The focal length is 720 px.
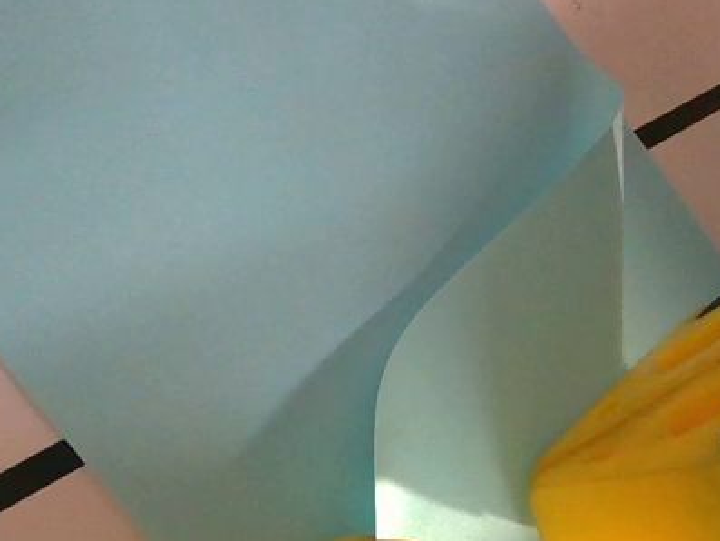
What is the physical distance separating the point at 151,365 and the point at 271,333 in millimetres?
16

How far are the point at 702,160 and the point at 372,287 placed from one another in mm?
67

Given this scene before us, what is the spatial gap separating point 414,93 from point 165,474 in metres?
0.065

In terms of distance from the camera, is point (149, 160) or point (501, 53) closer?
point (149, 160)

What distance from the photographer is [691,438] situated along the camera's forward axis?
2.89 inches

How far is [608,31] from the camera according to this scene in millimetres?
125

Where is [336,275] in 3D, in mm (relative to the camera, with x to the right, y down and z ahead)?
(-3, 1, 101)

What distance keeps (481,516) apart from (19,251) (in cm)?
7.1

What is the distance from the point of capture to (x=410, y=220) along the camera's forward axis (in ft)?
0.349

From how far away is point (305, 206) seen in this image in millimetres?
101

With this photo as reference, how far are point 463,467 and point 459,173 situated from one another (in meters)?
0.044

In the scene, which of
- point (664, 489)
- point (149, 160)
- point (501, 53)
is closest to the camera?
point (664, 489)

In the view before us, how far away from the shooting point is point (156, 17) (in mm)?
100

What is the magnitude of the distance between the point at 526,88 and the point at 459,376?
4.8cm

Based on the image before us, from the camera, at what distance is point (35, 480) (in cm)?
8.4

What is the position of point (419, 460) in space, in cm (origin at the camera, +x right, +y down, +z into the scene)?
(0.8, 2.7, 9.9)

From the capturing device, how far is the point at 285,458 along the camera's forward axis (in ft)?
0.307

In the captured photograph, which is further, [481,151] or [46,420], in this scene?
[481,151]

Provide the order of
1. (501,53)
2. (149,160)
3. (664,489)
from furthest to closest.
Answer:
(501,53) → (149,160) → (664,489)

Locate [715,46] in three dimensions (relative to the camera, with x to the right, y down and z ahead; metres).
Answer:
(0.065, -0.041, 0.133)

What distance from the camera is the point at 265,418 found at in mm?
94

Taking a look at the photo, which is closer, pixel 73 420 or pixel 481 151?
pixel 73 420

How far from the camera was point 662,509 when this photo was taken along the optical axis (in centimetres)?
7.4
